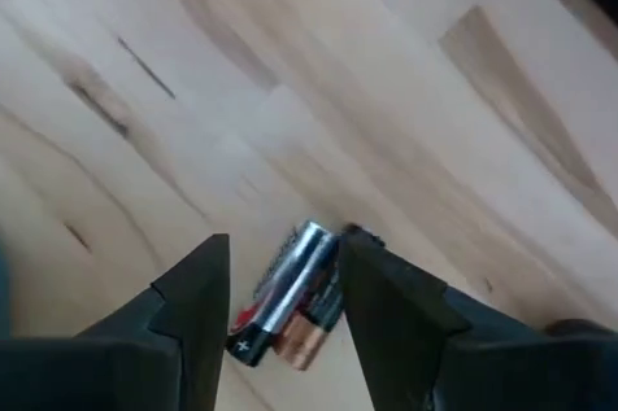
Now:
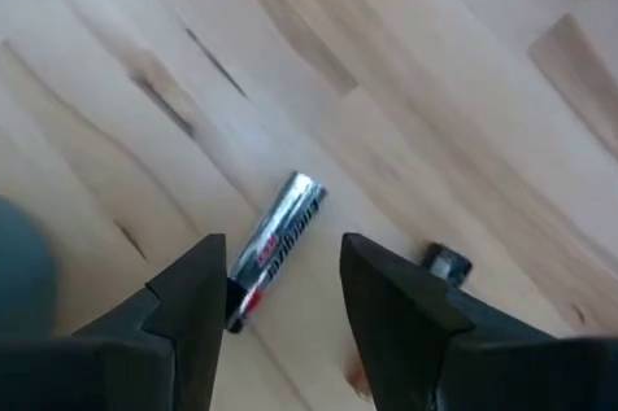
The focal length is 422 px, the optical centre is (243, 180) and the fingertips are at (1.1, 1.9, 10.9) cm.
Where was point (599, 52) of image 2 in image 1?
[506, 40]
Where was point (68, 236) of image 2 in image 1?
[19, 240]
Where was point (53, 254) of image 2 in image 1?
[6, 258]
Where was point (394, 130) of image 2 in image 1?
[315, 124]
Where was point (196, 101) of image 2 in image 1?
[129, 105]
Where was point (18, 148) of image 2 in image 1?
out of view
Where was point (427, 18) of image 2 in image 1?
[345, 16]
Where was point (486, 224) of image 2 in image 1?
[402, 207]
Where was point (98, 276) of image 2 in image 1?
[49, 277]
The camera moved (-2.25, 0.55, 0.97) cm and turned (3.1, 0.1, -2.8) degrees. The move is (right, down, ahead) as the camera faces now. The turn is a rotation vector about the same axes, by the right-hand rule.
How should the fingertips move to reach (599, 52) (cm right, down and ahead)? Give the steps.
In image 1: (506, 40)
Lens distortion: small
With the camera's turn undone = (506, 40) rotated by (-3.1, -0.1, 2.8) degrees = (507, 78)
Disparity in x = 507 - 599 = -92 px
Pixels from centre = 507 - 243 = 264 px
Depth = (focal length · move right - pixels from centre · move ahead) / disparity = (422 · (-2.25) - 264 · 0.97) / (-92) = (-949.5 - 256.08) / (-92) = -1205.58 / (-92) = 13.1 cm
Right of the camera ≈ 11.2 cm
Down from the camera ≈ -4.1 cm
From the fingertips = (right, down, depth) - fingertips = (11.2, -4.1, 13.1) - (1.1, 1.9, 10.9) = (10.1, -6.0, 2.2) cm
Would closing now pinch that exact spot? no
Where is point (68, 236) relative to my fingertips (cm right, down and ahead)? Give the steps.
In image 1: (19, 240)
Lens distortion: small
With the camera's turn undone = (19, 240) rotated by (-3.1, -0.1, 2.8) degrees = (13, 252)
Disparity in x = 13 - 68 = -55 px
Pixels from centre = 13 - 243 = -230 px
Depth = (focal length · move right - pixels from centre · move ahead) / disparity = (422 · (-2.25) - (-230) · 0.97) / (-55) = (-949.5 - (-223.1)) / (-55) = -726.4 / (-55) = 13.2 cm
Right of the camera = (x - centre x) · depth / focal length = (68 - 243) · 13.2 / 422 = -5.5 cm
Down from the camera = (y - centre y) · depth / focal length = (236 - 180) · 13.2 / 422 = 1.8 cm
From the fingertips = (right, down, depth) - fingertips = (-5.5, 1.8, 13.2) - (1.1, 1.9, 10.9) = (-6.6, -0.1, 2.3) cm
Would closing now pinch that exact spot? no
